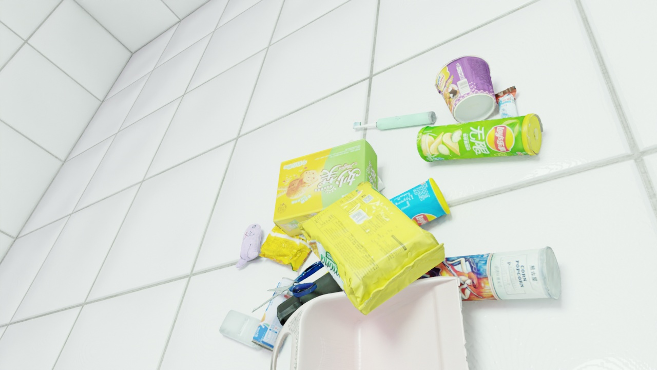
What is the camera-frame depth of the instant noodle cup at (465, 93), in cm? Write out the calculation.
Opposite edges: (465, 56), (465, 122)
Physical span across the view ≈ 13.1 cm
Apparent span = 122 - 56 = 66 px
Focal length ≈ 470 px
Distance = focal length * physical span / apparent span = 470 * 13.1 / 66 = 93.3 cm
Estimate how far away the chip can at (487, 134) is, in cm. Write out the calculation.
Opposite edges: (416, 141), (542, 133)
Physical span across the view ≈ 23.0 cm
Apparent span = sqrt((542 - 416)^2 + (141 - 133)^2) = 126 px
Distance = focal length * physical span / apparent span = 470 * 23.0 / 126 = 85.8 cm
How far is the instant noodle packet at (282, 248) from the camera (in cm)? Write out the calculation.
Opposite edges: (264, 240), (306, 258)
Physical span across the view ≈ 9.9 cm
Apparent span = sqrt((306 - 264)^2 + (258 - 240)^2) = 46 px
Distance = focal length * physical span / apparent span = 470 * 9.9 / 46 = 101.2 cm
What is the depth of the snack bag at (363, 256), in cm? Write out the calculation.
Opposite edges: (343, 196), (406, 287)
Physical span across the view ≈ 17.7 cm
Apparent span = sqrt((406 - 343)^2 + (287 - 196)^2) = 111 px
Distance = focal length * physical span / apparent span = 470 * 17.7 / 111 = 74.9 cm
